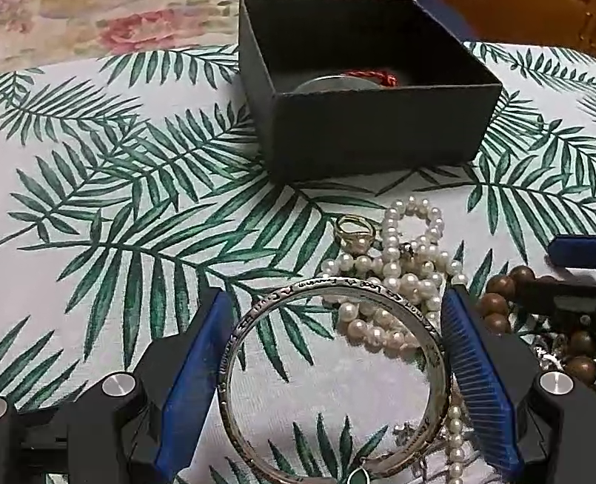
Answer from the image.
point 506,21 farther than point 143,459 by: 144.8 centimetres
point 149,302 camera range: 18.9 centimetres
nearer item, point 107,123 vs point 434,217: point 434,217
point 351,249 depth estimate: 21.2 centimetres
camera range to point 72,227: 21.0 centimetres
